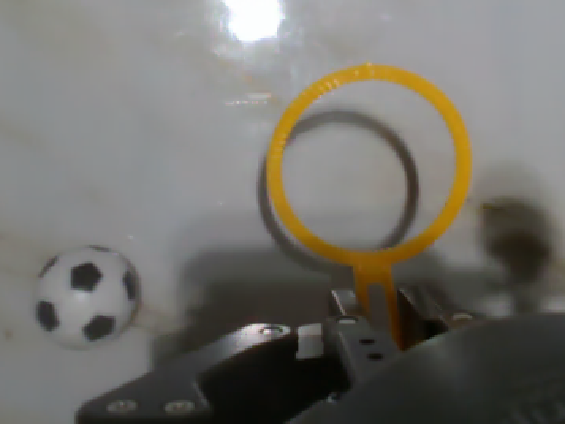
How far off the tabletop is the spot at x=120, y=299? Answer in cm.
3 cm.

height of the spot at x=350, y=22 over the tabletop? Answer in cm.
0 cm.

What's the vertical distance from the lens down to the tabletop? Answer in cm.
27 cm.

